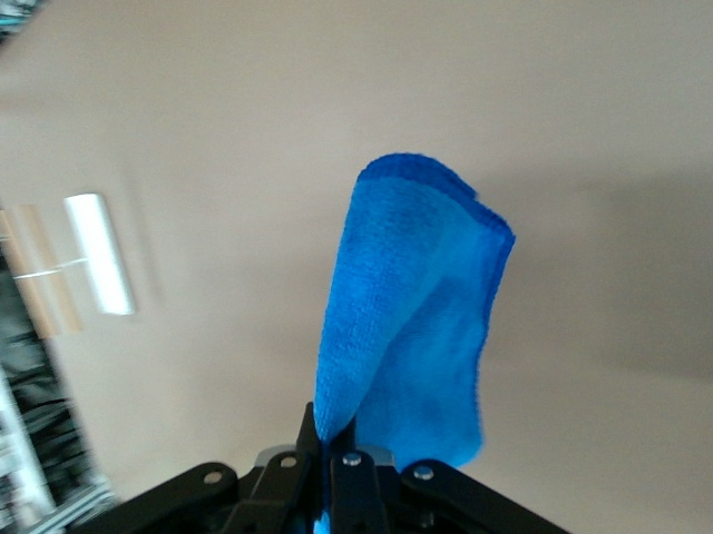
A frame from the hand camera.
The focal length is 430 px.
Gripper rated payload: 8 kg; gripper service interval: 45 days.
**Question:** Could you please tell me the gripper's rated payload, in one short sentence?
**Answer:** The gripper's rated payload is 8 kg.

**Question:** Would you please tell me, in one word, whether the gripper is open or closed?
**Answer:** Closed

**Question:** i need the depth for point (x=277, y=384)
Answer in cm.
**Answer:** Around 61.7 centimetres.

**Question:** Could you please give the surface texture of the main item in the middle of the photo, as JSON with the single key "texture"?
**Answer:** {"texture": "fuzzy"}

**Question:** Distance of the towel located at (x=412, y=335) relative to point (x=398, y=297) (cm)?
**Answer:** Around 2.0 centimetres.

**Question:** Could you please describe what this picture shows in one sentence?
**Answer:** A black gripper is holding up a folded blue towel with a darker blue edge, in front of a plain beige surface with some blurry items at the left.

